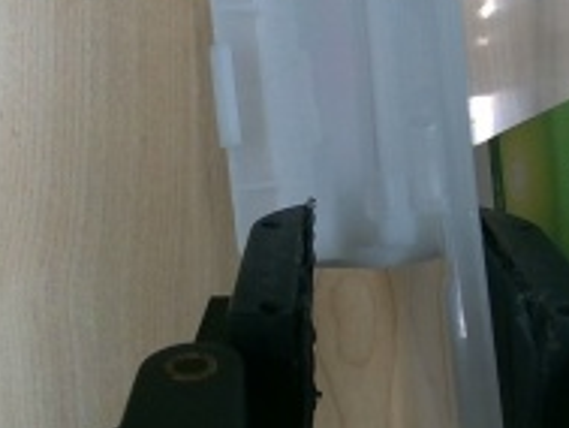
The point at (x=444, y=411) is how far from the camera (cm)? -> Roughly 17.5 centimeters from the viewpoint.
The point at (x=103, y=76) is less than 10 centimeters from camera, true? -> No
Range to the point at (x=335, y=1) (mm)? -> That's 108 millimeters.
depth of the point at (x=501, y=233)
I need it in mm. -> I'd say 90 millimeters.
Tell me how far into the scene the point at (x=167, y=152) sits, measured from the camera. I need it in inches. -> The point at (x=167, y=152) sits about 7.2 inches away.
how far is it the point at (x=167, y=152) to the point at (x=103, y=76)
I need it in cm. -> My estimate is 2.7 centimeters.
